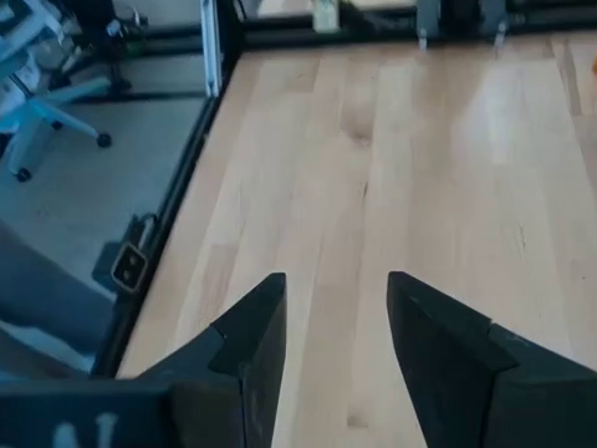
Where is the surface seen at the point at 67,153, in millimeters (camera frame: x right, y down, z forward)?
(-1092, -333, 1911)

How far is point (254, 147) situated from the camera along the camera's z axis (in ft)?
1.806

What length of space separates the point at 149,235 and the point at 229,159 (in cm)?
14.7

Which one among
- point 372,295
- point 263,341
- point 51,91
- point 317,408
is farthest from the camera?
point 51,91

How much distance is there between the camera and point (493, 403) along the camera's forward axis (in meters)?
0.063

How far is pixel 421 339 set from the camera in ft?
0.295

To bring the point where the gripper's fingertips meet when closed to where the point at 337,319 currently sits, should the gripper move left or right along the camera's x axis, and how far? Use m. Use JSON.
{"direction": "right", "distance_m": 0.026}

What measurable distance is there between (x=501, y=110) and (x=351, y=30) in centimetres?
26.2

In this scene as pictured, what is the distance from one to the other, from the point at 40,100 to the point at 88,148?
12.75 inches

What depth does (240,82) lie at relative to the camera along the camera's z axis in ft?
2.089

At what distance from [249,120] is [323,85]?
0.122m

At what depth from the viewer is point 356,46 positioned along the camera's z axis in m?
0.630

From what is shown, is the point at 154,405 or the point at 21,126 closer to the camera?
the point at 154,405

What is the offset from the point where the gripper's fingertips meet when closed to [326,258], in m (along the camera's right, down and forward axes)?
(0.017, 0.019, 0.324)

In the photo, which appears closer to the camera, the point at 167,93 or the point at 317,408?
the point at 317,408

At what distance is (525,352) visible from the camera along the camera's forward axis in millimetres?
62

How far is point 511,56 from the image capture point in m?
0.549

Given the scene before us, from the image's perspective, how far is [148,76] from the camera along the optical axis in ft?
6.828

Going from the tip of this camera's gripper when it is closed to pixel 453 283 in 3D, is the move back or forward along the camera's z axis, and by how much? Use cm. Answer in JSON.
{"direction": "forward", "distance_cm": 28.1}

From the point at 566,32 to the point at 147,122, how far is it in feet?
5.780

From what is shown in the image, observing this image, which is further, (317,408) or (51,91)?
(51,91)

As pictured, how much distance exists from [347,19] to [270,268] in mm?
405

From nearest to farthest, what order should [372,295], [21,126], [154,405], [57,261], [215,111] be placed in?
1. [154,405]
2. [372,295]
3. [215,111]
4. [57,261]
5. [21,126]

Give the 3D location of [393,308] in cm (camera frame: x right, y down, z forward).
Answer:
(2.5, 2.2, 10.5)

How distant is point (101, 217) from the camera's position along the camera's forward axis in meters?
1.639

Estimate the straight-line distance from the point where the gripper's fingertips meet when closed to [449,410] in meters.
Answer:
0.040

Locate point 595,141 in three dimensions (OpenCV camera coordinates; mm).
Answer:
(340, -95, 449)
